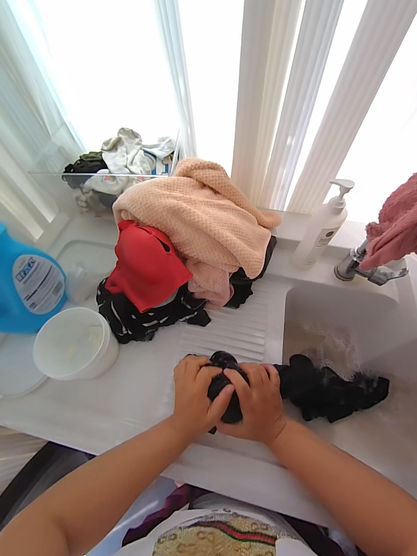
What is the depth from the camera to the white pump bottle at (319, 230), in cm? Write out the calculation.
Edge pixels: (349, 179), (299, 269)
Real span across the line of sight ≈ 21.8 cm
Span in pixels = √((349 - 299)² + (269 - 179)²) = 103 px
Focal length ≈ 230 px
Depth = focal length × real span / span in pixels = 230 × 21.8 / 103 = 48.7 cm
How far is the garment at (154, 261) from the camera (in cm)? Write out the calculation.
Edge pixels: (118, 228), (191, 277)
Real span across the line of sight ≈ 17.6 cm
Span in pixels = √((191 - 118)² + (277 - 228)²) = 88 px
Depth = focal length × real span / span in pixels = 230 × 17.6 / 88 = 46.0 cm
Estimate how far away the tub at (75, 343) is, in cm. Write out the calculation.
Edge pixels: (33, 346), (119, 346)
Real span across the line of sight ≈ 17.0 cm
Span in pixels = 119 - 33 = 86 px
Depth = focal length × real span / span in pixels = 230 × 17.0 / 86 = 45.5 cm
